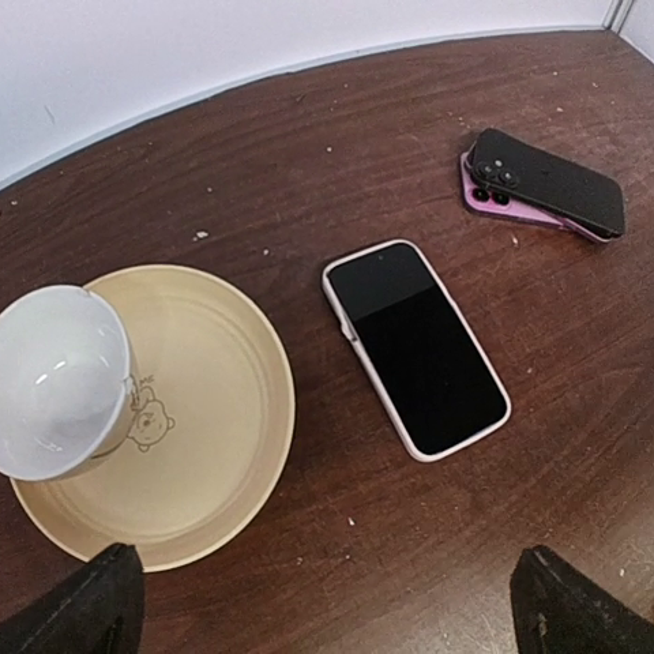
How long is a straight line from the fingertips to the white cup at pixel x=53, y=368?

251 millimetres

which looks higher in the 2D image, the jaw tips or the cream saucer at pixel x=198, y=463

the cream saucer at pixel x=198, y=463

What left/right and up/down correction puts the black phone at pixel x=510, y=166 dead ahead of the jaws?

right by 155 millimetres, up by 78 millimetres

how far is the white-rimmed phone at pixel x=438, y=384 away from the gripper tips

208 millimetres

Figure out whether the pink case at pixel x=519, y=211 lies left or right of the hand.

right

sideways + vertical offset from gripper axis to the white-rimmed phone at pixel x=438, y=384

right by 70 millimetres, down by 57 millimetres

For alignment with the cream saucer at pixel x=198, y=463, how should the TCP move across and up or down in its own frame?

left by 81 millimetres, down by 94 millimetres

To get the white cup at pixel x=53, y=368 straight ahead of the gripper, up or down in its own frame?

down

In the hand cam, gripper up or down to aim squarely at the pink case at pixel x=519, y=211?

up

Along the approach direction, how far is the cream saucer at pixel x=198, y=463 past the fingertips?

152 millimetres

